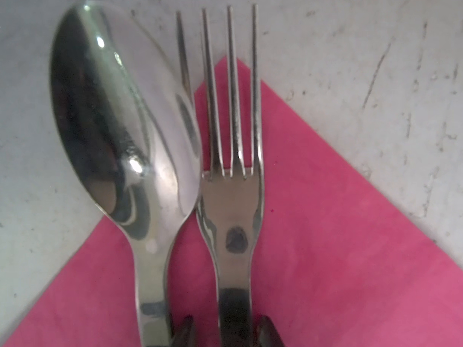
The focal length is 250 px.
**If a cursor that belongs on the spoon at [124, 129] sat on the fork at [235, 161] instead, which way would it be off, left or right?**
right

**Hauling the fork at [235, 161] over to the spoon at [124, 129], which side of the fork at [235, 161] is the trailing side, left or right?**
right

